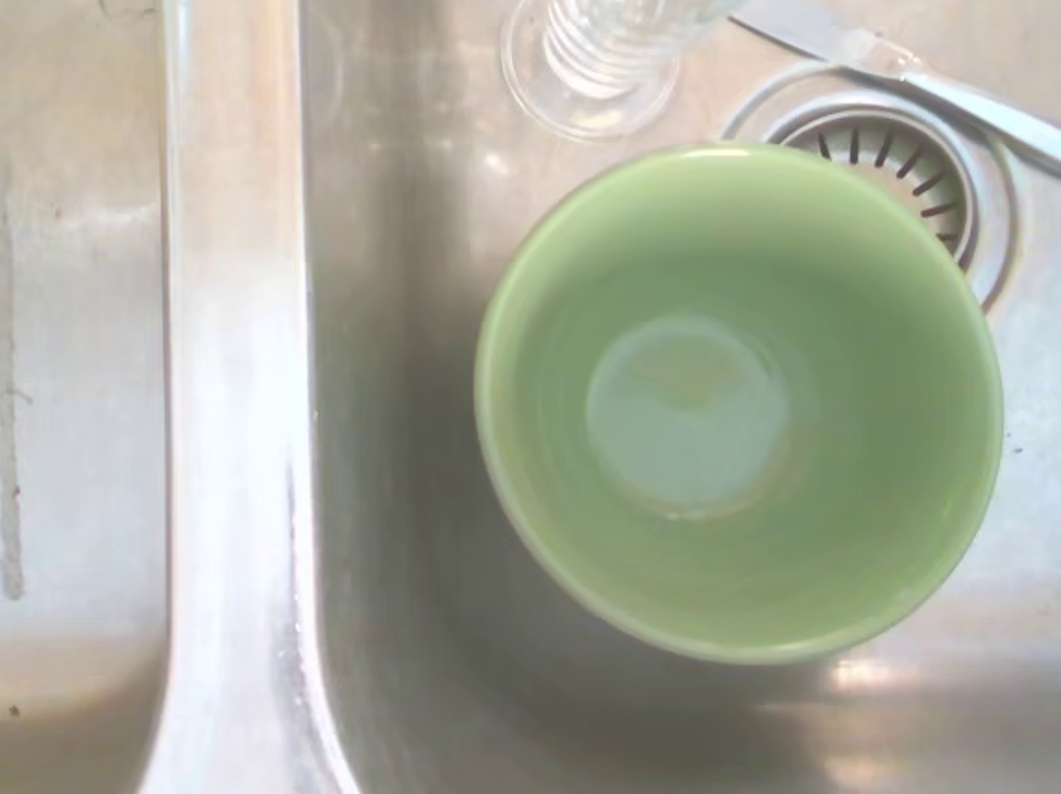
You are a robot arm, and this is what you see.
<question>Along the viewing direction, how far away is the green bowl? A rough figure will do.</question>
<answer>roughly 40 centimeters</answer>
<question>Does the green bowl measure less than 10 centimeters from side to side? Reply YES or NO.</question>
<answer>NO</answer>
